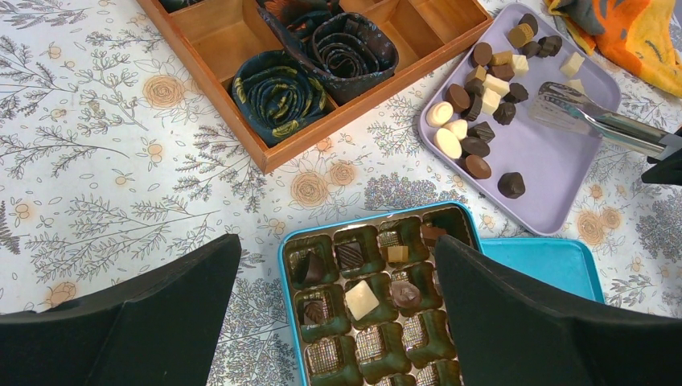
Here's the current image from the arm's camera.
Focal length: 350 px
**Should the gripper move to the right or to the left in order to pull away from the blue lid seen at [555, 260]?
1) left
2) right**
1

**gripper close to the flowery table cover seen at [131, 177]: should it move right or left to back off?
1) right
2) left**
1

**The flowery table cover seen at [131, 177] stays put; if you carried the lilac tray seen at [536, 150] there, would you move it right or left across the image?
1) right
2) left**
2

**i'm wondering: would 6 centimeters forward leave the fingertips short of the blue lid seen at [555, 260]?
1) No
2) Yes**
2

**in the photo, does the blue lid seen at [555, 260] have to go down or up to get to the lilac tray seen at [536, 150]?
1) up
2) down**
1

